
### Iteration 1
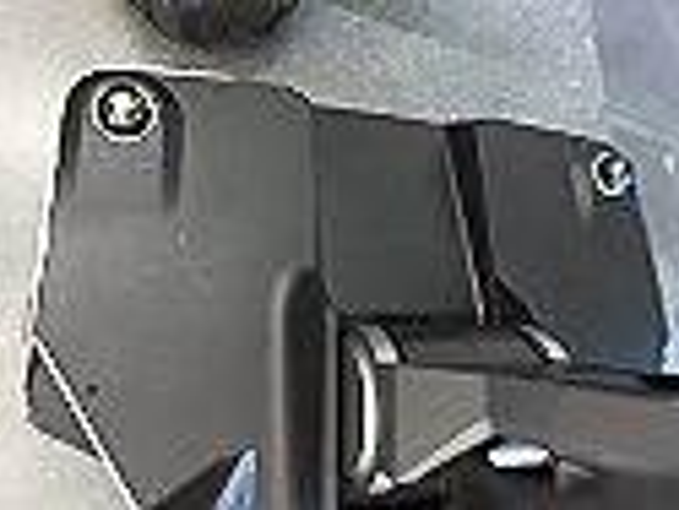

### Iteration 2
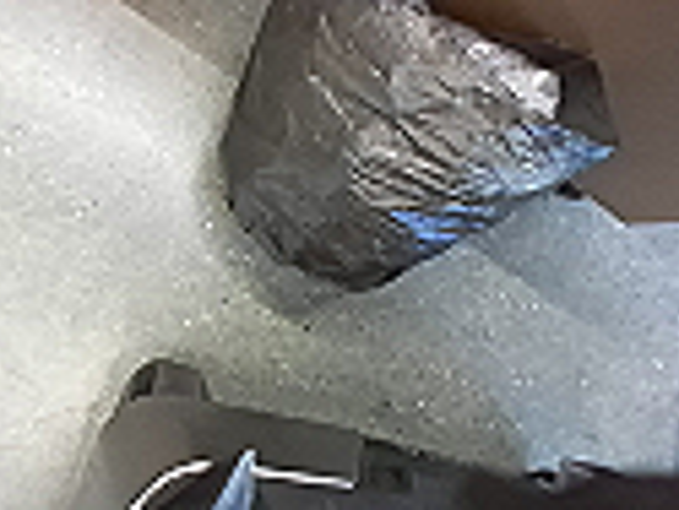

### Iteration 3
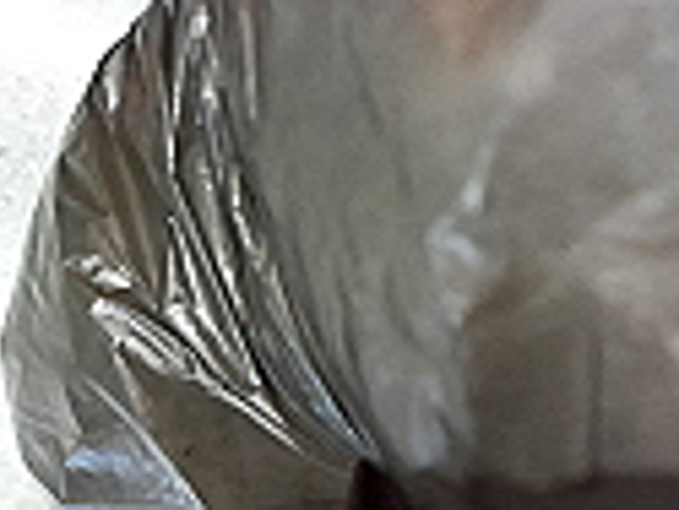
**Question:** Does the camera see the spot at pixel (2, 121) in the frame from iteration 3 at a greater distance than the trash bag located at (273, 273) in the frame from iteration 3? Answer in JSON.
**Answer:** {"result": true}

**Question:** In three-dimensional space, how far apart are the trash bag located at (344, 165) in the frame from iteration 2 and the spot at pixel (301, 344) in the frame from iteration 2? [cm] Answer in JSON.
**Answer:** {"result_cm": 30.0}

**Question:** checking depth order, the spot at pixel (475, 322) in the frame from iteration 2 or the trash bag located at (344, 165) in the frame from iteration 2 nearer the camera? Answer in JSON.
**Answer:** {"result": "trash bag located at (344, 165) in the frame from iteration 2"}

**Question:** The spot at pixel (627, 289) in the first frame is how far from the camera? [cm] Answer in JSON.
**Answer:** {"result_cm": 58.0}

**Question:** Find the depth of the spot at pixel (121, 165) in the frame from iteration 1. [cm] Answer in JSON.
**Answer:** {"result_cm": 41.2}

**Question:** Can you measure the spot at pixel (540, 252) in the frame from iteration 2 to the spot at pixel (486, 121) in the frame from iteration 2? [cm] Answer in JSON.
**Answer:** {"result_cm": 53.0}

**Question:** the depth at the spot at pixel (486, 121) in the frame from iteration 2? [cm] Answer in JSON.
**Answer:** {"result_cm": 35.8}

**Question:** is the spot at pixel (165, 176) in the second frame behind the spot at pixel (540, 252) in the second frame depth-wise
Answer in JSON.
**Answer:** {"result": false}

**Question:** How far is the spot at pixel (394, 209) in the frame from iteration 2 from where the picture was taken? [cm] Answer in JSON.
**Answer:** {"result_cm": 42.0}

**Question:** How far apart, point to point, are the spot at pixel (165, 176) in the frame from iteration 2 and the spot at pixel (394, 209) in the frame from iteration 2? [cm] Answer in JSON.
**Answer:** {"result_cm": 30.7}

